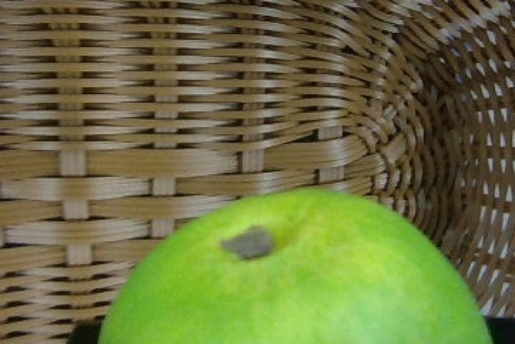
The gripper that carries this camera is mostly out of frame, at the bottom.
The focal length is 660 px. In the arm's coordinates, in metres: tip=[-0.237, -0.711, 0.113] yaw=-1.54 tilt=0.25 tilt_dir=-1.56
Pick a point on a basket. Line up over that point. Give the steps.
Basket: at (77, 29)
Where the gripper would land: (210, 222)
Offset right in the picture: about -0.046 m
Offset up in the picture: about 0.075 m
Picture right, in the arm's axes = (cos(yaw), sin(yaw)) = (cos(-1.54), sin(-1.54)) = (0.031, -1.000)
Picture up, in the arm's axes = (-sin(yaw), cos(yaw)) = (1.000, 0.031)
Move = offset right * picture right + offset up * picture up = -0.046 * (0.031, -1.000) + 0.075 * (1.000, 0.031) = (0.074, 0.048) m
New position = tip + move = (-0.237, -0.711) + (0.074, 0.048) = (-0.163, -0.663) m
Length of the move = sqrt(0.074^2 + 0.048^2) = 0.088 m
Lined up before moving (within 0.02 m)? 0.088 >= 0.02, so no
